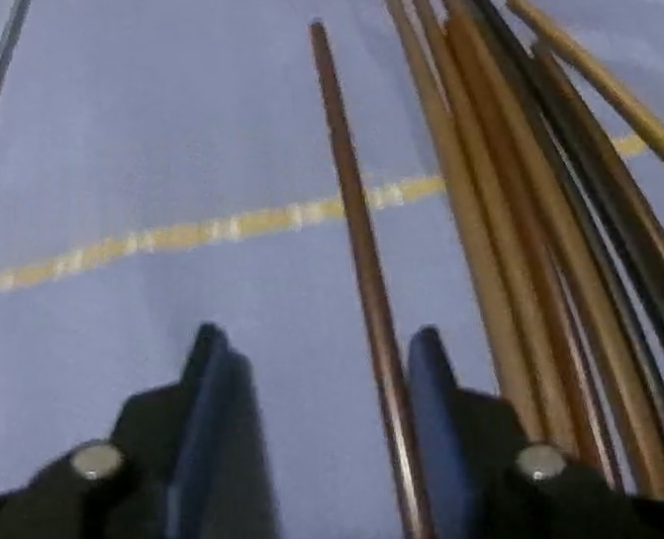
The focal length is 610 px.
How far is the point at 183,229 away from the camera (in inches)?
5.84

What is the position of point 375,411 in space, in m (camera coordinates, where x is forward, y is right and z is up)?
(0.125, 0.009, -0.030)

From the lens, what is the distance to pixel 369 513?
0.12m

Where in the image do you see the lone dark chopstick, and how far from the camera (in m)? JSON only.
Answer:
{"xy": [355, 213], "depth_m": 0.149}

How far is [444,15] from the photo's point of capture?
184 mm

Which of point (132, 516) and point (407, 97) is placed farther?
point (407, 97)

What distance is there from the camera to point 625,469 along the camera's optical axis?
0.11m

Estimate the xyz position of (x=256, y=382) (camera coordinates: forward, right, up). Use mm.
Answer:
(129, -16, -24)

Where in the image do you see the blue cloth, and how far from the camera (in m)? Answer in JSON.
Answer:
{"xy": [128, 133], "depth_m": 0.166}

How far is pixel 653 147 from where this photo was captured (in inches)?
6.08

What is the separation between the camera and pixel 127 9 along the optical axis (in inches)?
7.76

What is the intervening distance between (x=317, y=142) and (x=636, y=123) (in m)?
0.09

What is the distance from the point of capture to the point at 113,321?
0.448ft

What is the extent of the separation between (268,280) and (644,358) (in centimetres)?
8.9

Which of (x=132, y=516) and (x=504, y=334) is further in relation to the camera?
(x=504, y=334)

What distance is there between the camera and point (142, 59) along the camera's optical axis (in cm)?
18.2

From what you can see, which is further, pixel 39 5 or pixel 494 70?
pixel 39 5

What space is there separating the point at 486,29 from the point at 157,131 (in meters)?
0.10

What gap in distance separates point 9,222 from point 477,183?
0.412 feet
